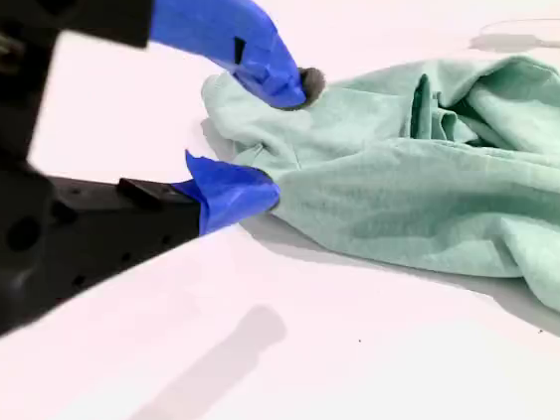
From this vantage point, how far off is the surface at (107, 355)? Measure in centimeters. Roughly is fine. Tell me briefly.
Its depth is about 15 centimetres.

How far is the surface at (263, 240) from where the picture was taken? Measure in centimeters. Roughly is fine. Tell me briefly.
About 19 centimetres.

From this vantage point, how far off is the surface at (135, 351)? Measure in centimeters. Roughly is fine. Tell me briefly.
Around 15 centimetres.

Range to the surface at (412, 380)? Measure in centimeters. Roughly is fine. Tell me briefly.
The camera is 13 centimetres from the surface at (412, 380).

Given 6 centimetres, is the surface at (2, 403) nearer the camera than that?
No.

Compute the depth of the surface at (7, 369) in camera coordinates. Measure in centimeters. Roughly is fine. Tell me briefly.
Somewhere near 16 centimetres.

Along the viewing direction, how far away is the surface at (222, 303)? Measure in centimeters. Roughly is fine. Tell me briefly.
It's about 16 centimetres away.

